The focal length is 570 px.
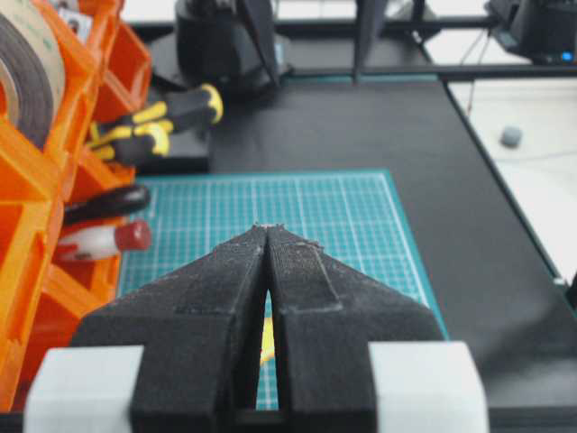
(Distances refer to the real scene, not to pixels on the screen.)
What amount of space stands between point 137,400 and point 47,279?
24.7 cm

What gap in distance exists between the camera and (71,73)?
321 mm

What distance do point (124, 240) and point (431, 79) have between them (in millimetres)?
627

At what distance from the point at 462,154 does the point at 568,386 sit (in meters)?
0.32

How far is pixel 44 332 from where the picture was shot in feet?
1.03

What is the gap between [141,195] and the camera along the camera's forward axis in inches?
14.77

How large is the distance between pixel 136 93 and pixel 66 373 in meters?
0.49

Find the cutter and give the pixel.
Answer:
(268, 338)

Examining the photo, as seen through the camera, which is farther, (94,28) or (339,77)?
(339,77)

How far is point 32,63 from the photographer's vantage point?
26.3cm

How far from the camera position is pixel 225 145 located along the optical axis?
70.8 cm

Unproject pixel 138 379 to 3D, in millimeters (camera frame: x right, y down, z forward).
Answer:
(-17, 20, 68)

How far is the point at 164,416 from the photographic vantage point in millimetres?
64

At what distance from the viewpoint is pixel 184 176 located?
2.153 ft

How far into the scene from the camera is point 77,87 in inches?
12.43

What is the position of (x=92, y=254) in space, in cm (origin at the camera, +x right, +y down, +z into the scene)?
(-11.3, 2.5, 35.0)

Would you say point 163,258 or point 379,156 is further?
point 379,156
